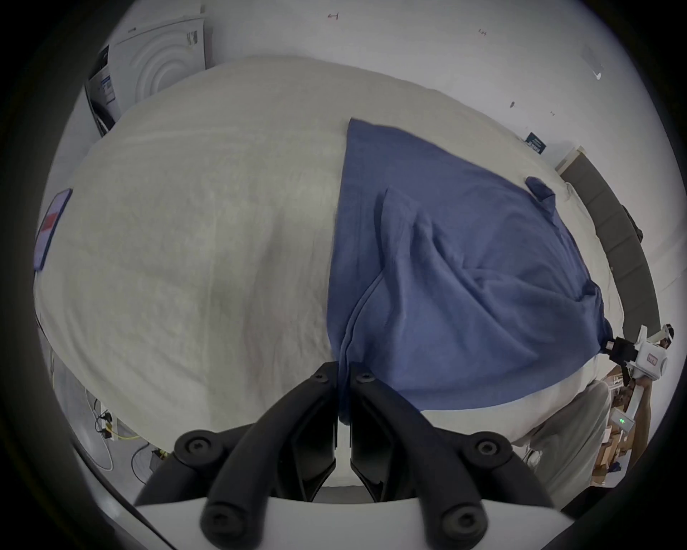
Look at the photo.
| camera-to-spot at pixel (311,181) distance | 6.9 inches |
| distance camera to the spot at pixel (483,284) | 7.3 inches |
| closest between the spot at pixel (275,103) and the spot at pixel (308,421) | The spot at pixel (308,421) |
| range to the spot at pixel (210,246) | 5.2 inches |
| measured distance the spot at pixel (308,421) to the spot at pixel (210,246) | 5.4 inches |
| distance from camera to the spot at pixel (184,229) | 5.2 inches |
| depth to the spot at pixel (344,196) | 7.0 inches |
